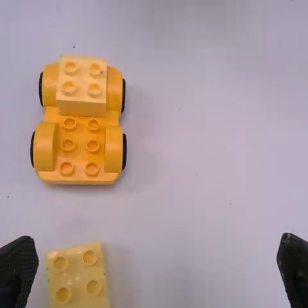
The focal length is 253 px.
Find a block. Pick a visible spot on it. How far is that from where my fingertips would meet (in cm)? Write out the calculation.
Where the fingertips would meet: pixel (156, 249), depth ≈ 9.5 cm
Block: pixel (79, 276), depth ≈ 14.2 cm
Ahead = object depth - fingertip depth = 14.2 - 9.5 = 4.7 cm
Right of the fingertips ≈ -4.4 cm
Down from the fingertips ≈ 3.3 cm
Total distance = sqrt(ahead^2 + right^2 + down^2) = sqrt(4.7^2 + (-4.4)^2 + 3.3^2) = 7.2 cm
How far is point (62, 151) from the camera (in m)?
0.163
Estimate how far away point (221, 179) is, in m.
0.206
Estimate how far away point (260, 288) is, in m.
0.181
